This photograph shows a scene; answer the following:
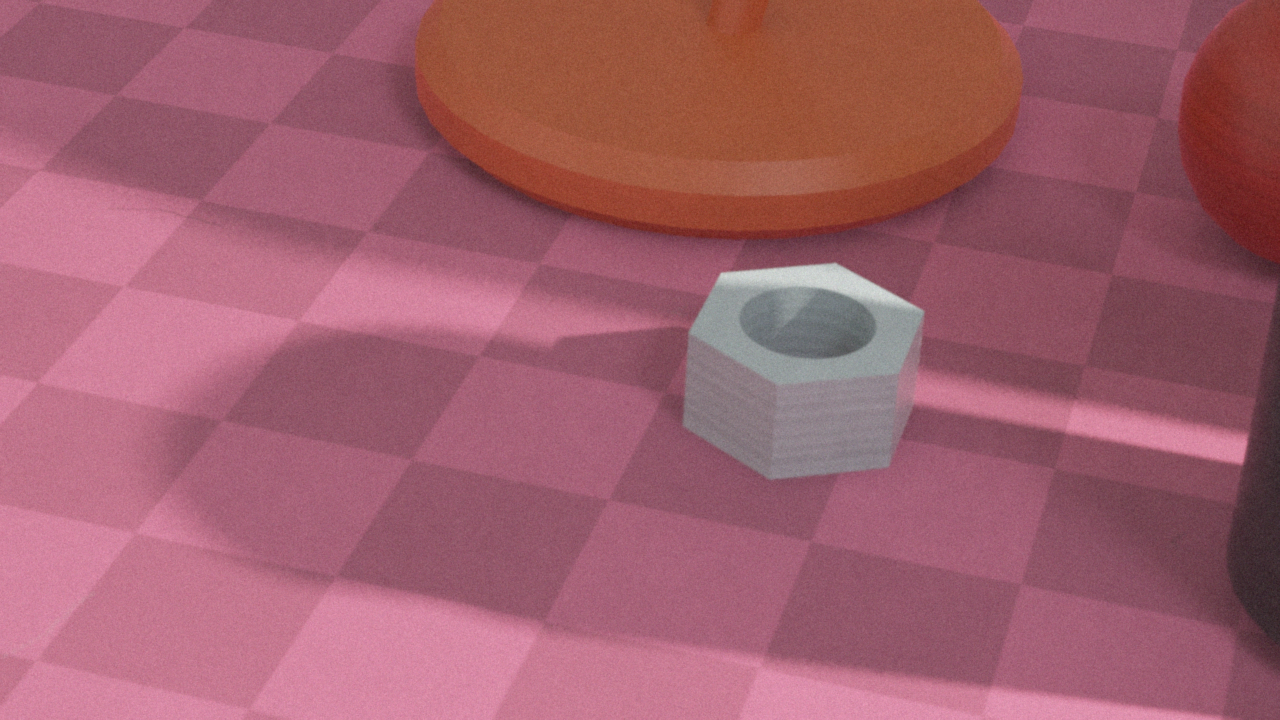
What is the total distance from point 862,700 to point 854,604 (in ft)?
0.082

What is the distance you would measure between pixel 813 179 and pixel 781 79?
3.9cm

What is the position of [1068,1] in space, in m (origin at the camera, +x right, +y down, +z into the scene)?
(0.104, -0.087, 0.666)

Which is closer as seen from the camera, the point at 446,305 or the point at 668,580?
the point at 668,580

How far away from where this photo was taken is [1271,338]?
0.439m

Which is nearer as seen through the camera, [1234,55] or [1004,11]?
[1234,55]

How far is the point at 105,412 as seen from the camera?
498 mm

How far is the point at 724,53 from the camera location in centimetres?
59.3

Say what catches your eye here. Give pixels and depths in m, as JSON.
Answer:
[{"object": "nut", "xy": [802, 396], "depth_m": 0.481}]

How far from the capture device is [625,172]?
55.3cm

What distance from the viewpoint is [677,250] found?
55.6 centimetres

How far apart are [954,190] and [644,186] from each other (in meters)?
0.073

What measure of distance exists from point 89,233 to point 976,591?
0.200 meters

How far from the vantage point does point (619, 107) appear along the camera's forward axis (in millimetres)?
569

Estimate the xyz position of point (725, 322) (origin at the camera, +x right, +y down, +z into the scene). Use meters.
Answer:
(0.015, -0.007, 0.495)

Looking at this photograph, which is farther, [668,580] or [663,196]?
[663,196]

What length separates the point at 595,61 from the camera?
0.587 meters

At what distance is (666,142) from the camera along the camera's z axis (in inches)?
21.93
